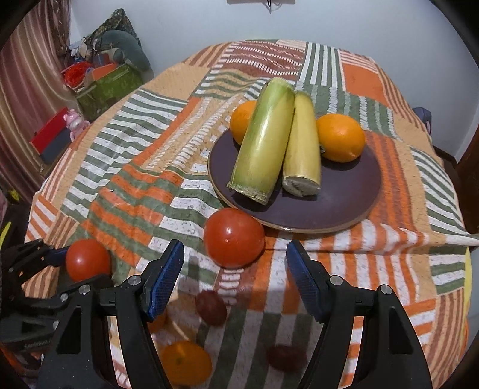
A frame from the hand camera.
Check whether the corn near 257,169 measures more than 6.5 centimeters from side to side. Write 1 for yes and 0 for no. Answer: 0
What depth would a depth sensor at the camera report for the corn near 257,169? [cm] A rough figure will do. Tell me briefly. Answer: 14 centimeters.
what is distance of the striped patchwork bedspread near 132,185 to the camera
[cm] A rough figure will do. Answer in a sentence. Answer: I'd estimate 22 centimeters.
